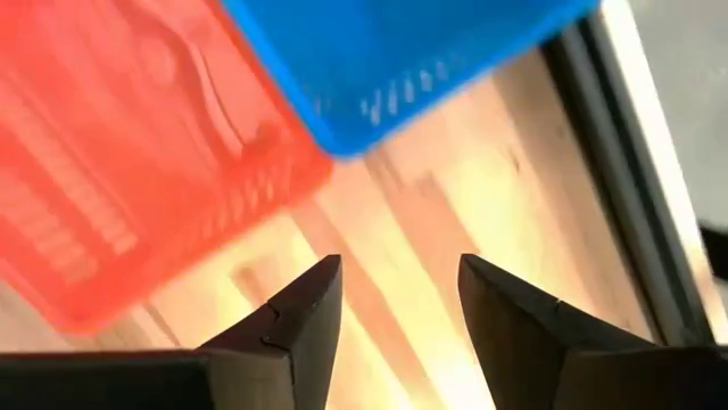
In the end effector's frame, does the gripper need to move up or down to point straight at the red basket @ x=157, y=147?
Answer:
Up.
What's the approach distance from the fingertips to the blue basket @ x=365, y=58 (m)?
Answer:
0.080 m.
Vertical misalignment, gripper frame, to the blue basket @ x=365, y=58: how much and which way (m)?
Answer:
0.059 m up.
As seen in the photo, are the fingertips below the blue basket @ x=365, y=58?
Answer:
Yes.
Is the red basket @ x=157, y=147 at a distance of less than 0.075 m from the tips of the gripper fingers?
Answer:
No.
